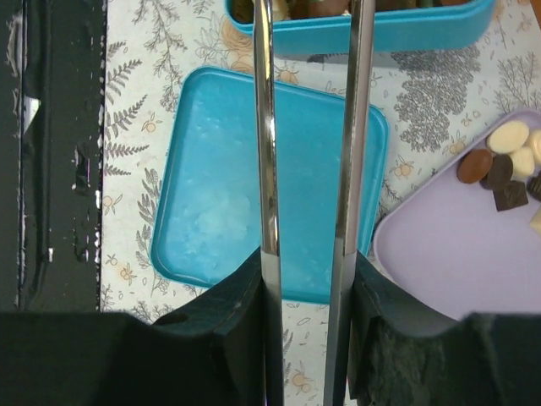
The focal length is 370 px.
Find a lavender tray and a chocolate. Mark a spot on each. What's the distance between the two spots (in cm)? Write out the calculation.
Lavender tray: at (464, 255), depth ≈ 35.4 cm
Chocolate: at (477, 162), depth ≈ 33.4 cm
Difference across the image ≈ 8.8 cm
Depth difference = 35.4 − 33.4 = 2.0 cm
Distance = √(difference across the image² + depth difference²) = √(8.8² + 2.0²) = 9.0 cm
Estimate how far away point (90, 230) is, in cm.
30.7
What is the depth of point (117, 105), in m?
0.308
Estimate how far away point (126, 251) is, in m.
0.313
